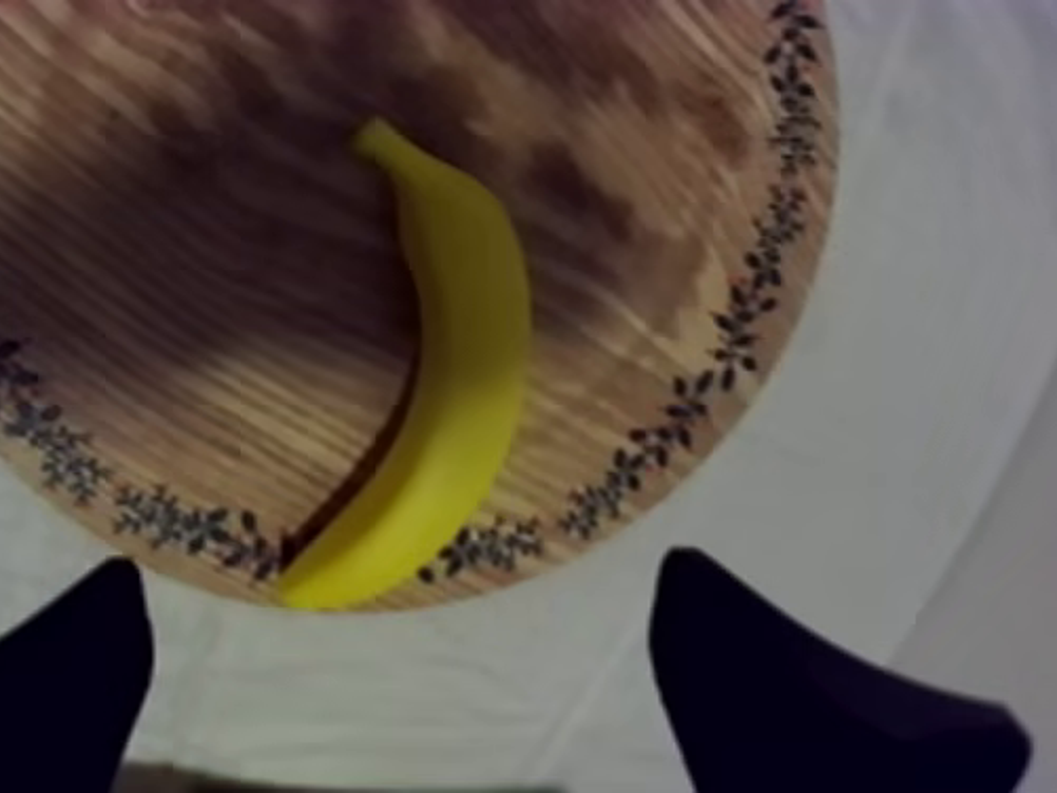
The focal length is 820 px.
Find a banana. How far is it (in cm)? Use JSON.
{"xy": [450, 382], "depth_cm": 22.6}
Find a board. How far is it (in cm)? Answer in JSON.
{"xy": [123, 275], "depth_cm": 22.3}
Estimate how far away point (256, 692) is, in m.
0.30
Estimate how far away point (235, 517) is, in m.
0.25
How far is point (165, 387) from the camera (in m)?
0.24
